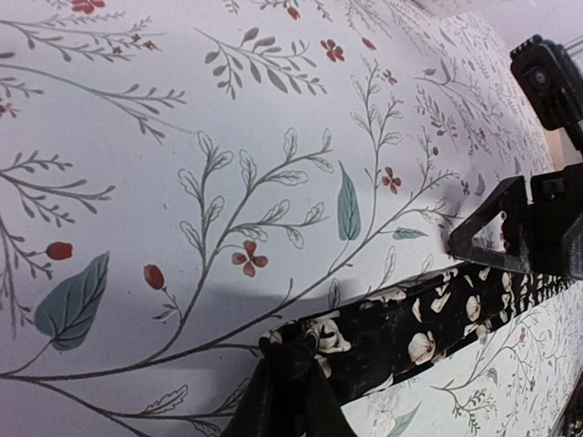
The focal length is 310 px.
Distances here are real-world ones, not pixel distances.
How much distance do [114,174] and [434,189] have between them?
6.55 inches

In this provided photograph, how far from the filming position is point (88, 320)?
75 millimetres

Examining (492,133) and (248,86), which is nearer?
(248,86)

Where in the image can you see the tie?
(428, 332)

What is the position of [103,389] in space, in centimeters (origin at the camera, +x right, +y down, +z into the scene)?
(-5.5, 5.2, 7.1)

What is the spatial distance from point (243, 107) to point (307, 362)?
96 millimetres

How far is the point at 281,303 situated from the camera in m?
0.107

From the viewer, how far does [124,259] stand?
3.34 inches

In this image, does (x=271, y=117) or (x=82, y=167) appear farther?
(x=271, y=117)

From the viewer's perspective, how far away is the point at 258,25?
0.440ft

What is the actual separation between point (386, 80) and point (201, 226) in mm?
146

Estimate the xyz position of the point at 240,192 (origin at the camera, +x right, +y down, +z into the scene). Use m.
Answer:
(-0.017, -0.008, 0.110)

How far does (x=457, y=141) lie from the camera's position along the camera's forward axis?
8.11 inches

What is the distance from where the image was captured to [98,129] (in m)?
0.088

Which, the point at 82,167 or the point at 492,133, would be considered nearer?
the point at 82,167

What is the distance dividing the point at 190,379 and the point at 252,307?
0.106ft

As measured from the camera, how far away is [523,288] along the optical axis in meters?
0.200

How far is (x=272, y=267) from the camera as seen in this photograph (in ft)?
0.358
